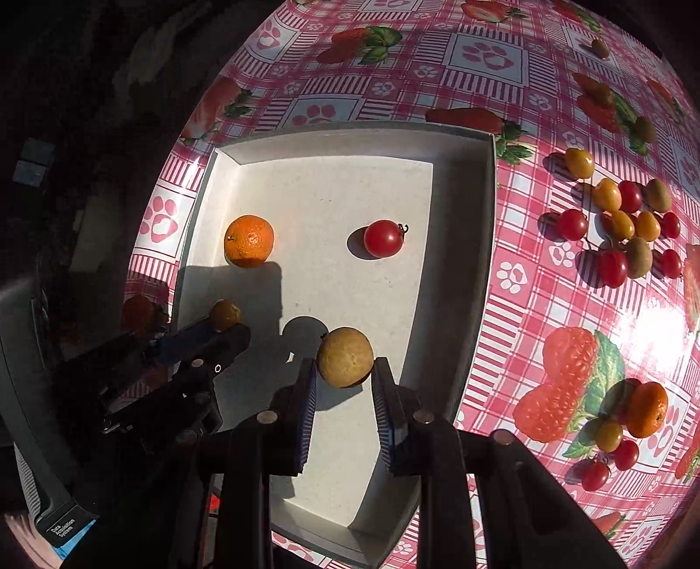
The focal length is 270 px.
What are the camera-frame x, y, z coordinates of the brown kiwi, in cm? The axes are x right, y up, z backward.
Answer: (0.1, -2.4, -11.0)
